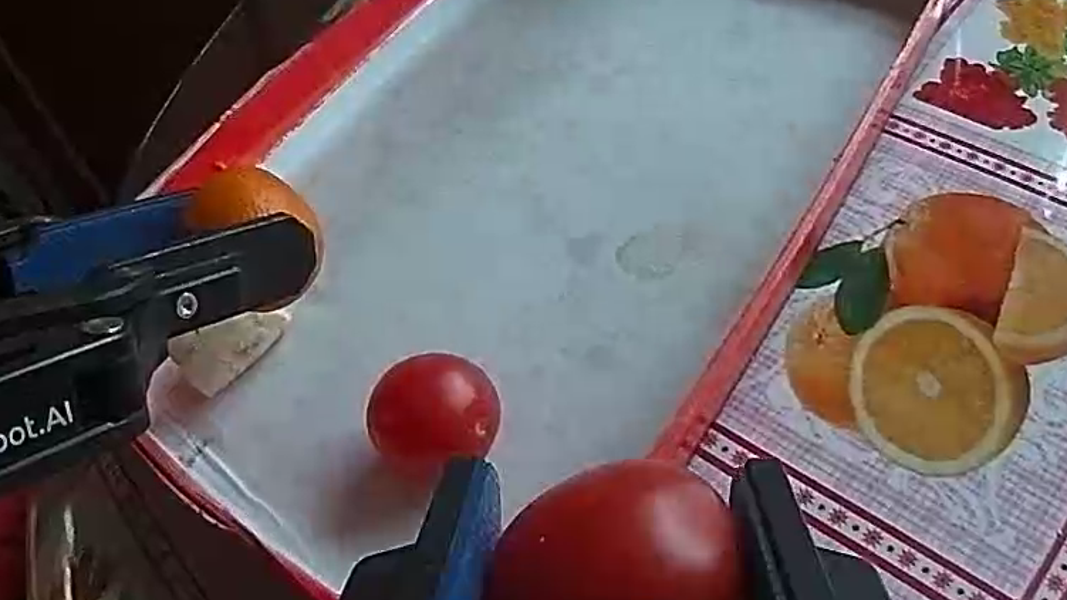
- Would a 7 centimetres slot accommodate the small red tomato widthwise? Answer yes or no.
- yes
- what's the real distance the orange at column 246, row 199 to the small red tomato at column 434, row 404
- ~6.6 centimetres
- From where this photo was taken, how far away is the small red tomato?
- ~19.9 centimetres
